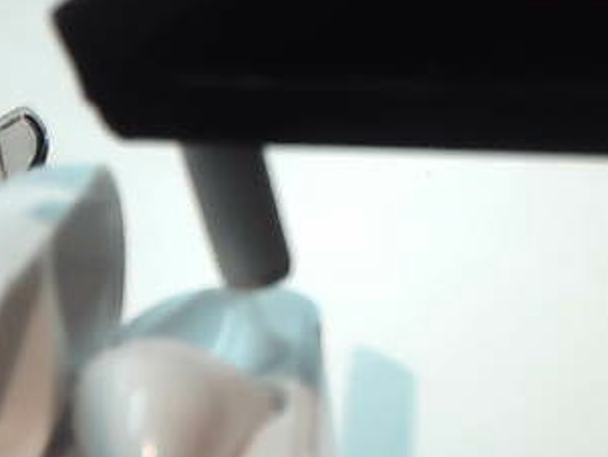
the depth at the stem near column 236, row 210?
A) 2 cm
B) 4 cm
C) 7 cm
C

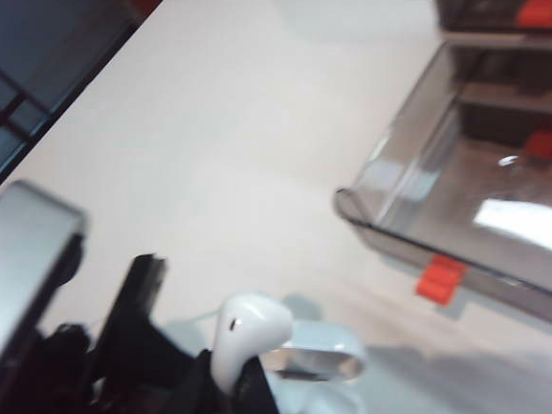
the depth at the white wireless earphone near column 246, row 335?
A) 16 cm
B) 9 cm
B

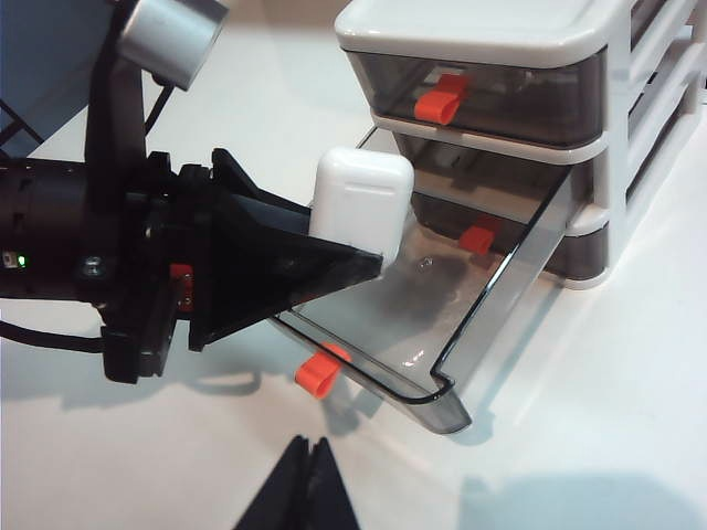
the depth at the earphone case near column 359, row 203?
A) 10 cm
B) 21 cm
B

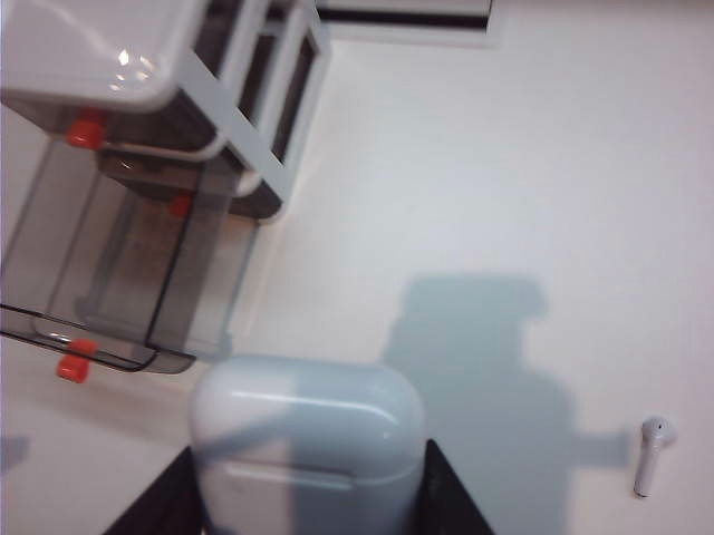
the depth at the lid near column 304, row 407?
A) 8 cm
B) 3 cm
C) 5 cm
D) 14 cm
A

